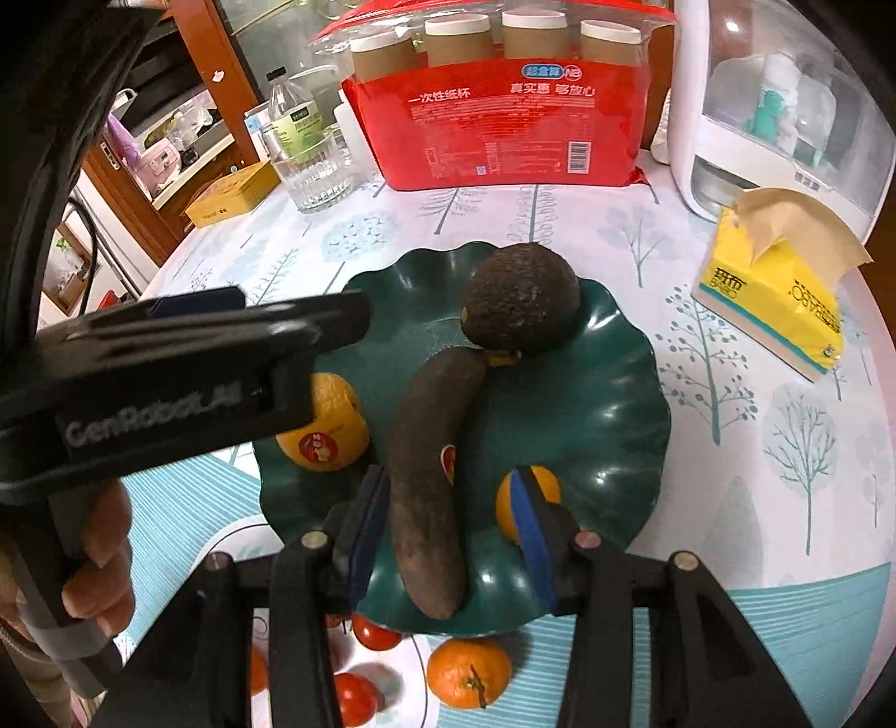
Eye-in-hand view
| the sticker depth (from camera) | 6 in |
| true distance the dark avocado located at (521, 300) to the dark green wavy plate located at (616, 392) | 3 in |
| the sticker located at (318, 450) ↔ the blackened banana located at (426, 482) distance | 2 in |
